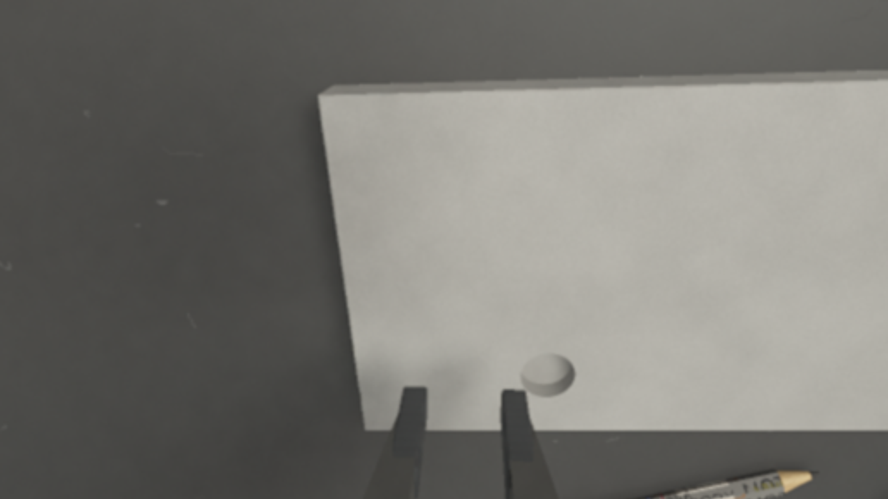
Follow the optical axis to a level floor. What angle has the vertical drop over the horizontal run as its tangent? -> 66°
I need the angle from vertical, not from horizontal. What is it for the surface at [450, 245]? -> 90°
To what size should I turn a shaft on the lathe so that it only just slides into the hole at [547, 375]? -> 2 cm
